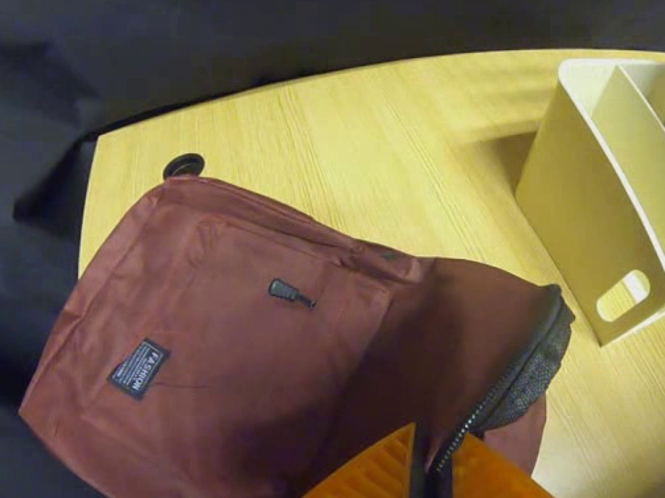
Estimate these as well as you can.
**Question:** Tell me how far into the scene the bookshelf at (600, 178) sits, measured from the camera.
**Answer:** Around 29.7 cm.

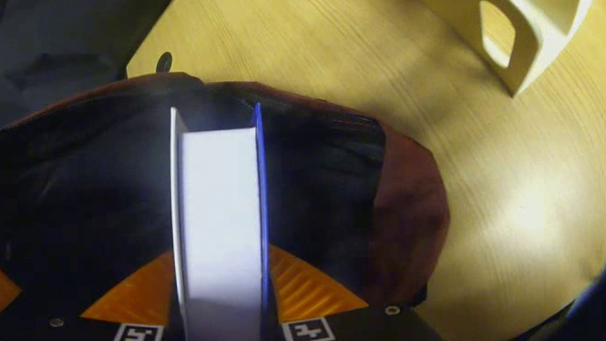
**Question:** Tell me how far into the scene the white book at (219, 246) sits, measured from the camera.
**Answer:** Around 10.9 cm.

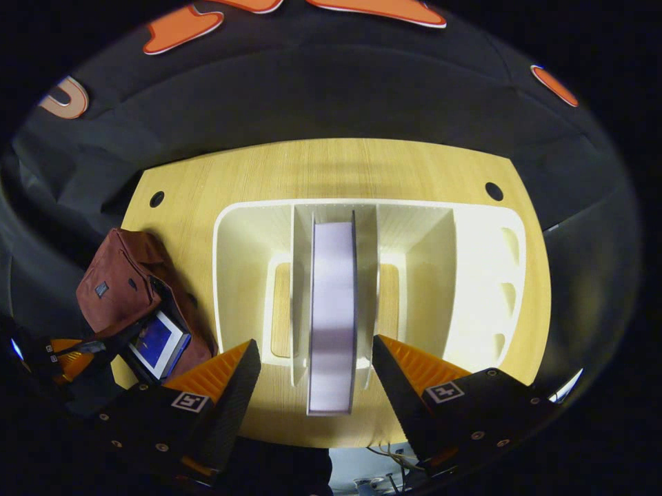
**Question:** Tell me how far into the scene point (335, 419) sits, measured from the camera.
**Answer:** Around 28.0 cm.

